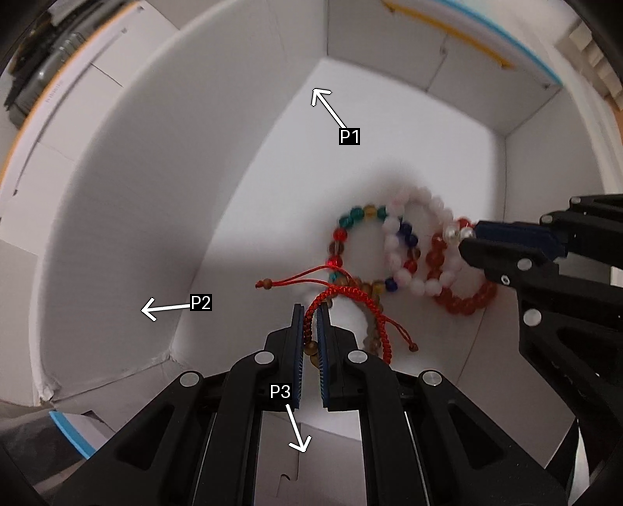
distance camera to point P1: 0.185 metres
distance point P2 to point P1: 0.224 metres
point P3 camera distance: 0.115 metres
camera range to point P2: 0.112 metres
